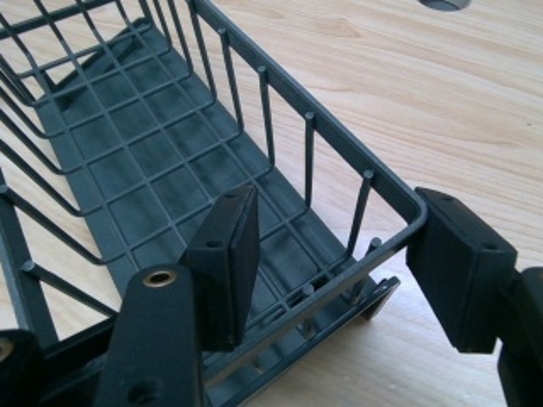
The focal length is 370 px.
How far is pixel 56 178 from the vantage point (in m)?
0.233

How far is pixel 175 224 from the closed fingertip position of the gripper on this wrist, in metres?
0.097

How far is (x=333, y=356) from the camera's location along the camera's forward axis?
0.164 metres

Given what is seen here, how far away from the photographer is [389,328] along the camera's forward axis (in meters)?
0.169

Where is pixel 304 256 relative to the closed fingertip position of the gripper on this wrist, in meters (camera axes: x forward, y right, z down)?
(0.066, -0.003, 0.017)

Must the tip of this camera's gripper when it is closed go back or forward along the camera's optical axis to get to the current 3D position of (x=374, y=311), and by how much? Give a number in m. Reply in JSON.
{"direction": "forward", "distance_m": 0.052}

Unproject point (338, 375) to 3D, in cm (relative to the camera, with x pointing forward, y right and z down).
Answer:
(16.0, 3.0, 7.6)

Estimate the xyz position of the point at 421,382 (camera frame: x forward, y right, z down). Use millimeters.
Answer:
(155, 66, 79)

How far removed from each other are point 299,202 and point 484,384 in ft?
0.389

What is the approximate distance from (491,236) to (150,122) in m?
0.202

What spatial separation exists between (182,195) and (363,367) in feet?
0.404

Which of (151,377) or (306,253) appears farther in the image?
(306,253)

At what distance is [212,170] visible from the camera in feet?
0.675

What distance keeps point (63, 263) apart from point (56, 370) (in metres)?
0.154

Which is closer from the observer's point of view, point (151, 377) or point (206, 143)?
point (151, 377)

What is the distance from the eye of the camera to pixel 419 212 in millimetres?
94

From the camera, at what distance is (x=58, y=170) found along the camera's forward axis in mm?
214

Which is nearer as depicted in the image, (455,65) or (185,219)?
(185,219)

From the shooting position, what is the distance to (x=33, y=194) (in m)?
0.229

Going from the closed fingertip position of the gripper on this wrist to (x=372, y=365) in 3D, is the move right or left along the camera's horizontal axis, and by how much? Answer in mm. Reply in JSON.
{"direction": "right", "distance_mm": 26}

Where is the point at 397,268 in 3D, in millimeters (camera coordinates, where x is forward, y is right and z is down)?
(183, 65, 33)

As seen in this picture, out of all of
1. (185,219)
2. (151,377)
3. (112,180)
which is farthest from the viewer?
(112,180)

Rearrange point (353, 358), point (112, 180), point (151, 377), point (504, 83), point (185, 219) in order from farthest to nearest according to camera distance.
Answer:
point (504, 83), point (112, 180), point (185, 219), point (353, 358), point (151, 377)

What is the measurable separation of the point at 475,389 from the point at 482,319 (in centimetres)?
10.4

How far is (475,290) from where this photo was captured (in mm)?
74

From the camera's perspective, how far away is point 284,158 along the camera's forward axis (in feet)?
0.744

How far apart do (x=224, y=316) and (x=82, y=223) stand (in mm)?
166
